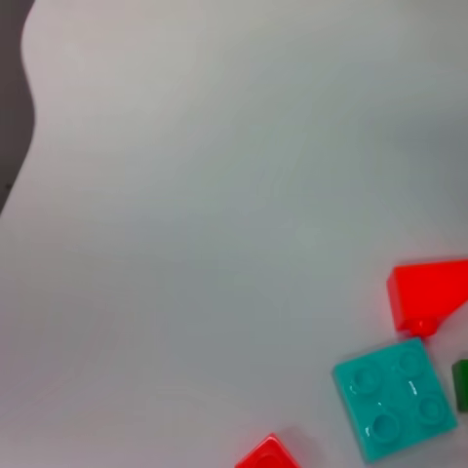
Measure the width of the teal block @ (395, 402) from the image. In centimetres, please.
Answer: 3.0 cm
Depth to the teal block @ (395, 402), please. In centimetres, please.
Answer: 18.5 cm
